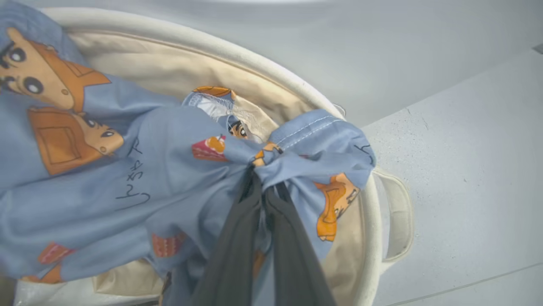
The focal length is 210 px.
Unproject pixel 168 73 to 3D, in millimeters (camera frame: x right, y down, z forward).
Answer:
(-79, -58, 160)

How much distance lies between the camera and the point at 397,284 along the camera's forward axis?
431 millimetres

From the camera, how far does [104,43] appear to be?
0.14 m

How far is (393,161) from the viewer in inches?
20.68

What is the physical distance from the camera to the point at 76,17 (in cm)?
12.7

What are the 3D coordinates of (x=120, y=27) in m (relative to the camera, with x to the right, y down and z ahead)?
(-0.103, -0.083, 0.137)

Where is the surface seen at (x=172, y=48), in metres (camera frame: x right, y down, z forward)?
(-0.072, -0.073, 0.150)

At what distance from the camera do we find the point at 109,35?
141mm

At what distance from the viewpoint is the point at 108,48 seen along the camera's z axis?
14.8 cm

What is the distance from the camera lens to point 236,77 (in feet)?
0.51

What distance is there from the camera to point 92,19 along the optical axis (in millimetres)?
131

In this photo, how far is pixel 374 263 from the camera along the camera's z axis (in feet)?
0.46

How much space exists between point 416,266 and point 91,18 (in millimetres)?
667

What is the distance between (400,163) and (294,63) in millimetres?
480
